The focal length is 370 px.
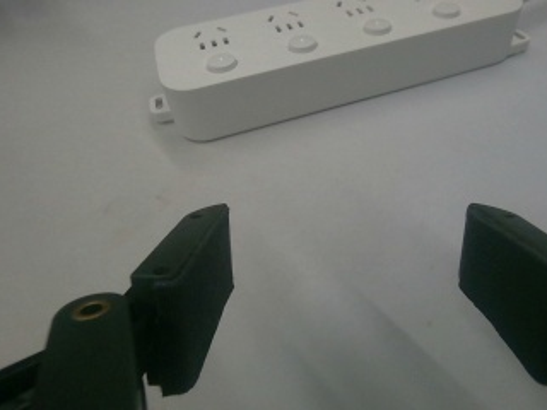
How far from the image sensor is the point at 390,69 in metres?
0.193

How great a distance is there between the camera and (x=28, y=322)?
14.3 centimetres

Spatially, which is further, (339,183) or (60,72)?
(60,72)

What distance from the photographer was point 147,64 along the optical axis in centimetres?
25.6

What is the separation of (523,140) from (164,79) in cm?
17.6

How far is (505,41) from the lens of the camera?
0.657 ft

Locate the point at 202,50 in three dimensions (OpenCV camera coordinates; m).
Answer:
(-0.036, -0.080, 0.196)

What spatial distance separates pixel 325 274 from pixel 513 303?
0.073m

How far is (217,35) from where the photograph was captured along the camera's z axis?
0.205m

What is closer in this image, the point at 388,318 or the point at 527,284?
the point at 527,284

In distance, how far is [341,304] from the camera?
0.131m

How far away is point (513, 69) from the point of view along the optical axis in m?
0.206

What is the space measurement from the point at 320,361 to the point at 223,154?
11.1cm

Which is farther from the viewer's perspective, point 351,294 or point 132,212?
point 132,212

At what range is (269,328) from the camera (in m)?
0.129

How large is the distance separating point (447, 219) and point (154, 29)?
255mm

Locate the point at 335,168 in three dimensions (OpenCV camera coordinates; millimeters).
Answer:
(30, -17, 173)

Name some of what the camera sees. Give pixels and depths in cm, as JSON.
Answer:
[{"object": "power strip", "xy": [332, 58], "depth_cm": 18.0}]
